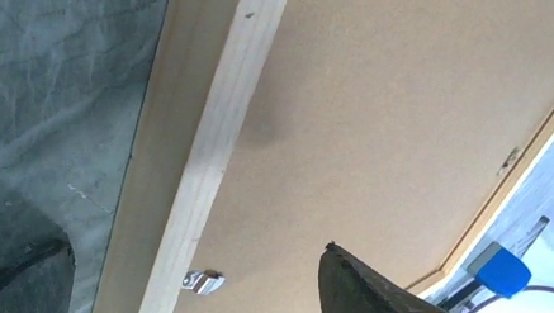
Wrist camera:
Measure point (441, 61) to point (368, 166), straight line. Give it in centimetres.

Close to 5.1 centimeters.

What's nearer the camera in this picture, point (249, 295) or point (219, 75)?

The closer one is point (219, 75).

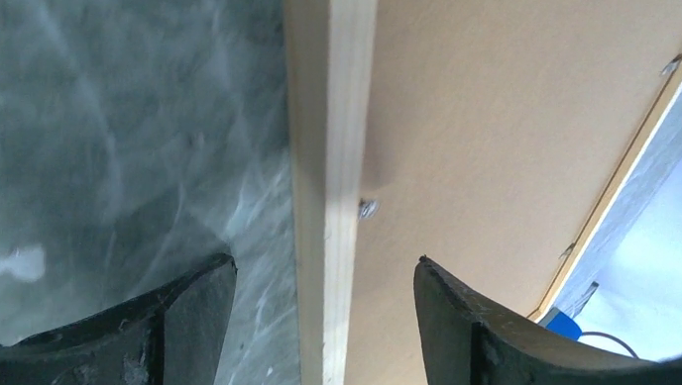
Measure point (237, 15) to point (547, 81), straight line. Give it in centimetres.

Close to 15.8 centimeters.

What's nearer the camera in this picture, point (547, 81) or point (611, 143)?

The closer one is point (547, 81).

